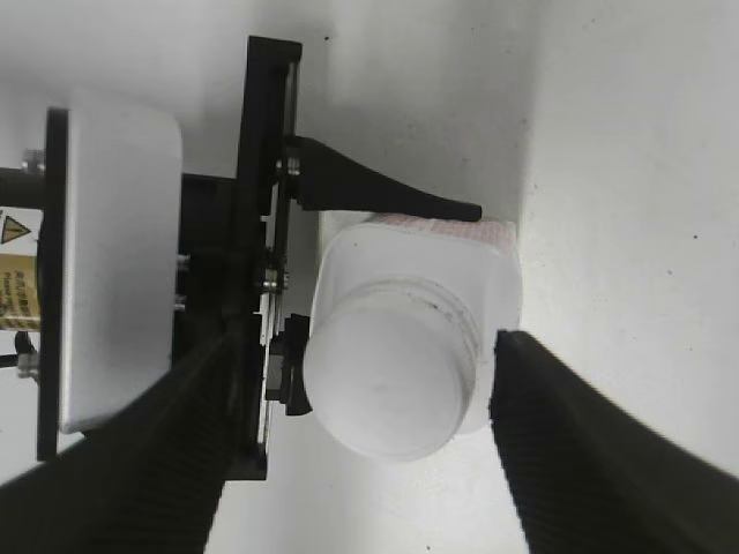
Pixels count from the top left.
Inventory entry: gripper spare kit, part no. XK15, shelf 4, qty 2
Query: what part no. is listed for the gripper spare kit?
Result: The gripper spare kit is listed as part no. XK15.
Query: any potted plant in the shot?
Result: No, there's no potted plant in view.
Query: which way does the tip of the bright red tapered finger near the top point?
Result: That tapered finger is black, not red, and its tip points to the right.
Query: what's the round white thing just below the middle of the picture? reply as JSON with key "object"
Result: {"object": "bottle cap"}
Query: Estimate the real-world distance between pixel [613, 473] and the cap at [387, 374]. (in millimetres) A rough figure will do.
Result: Estimated: 56mm.
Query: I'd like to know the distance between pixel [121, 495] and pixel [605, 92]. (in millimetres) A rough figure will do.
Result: Roughly 211mm in a straight line.
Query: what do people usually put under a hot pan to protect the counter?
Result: A trivet
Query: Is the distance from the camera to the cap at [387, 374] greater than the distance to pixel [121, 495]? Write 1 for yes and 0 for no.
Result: 1
